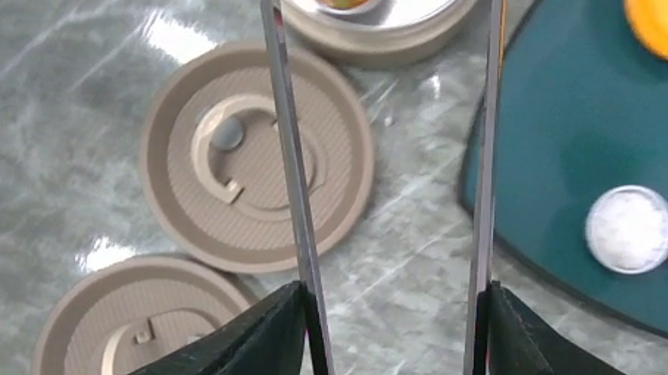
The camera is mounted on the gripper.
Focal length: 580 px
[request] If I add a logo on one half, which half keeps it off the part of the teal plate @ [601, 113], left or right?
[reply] Left.
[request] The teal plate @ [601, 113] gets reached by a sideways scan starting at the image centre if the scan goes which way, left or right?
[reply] Right.
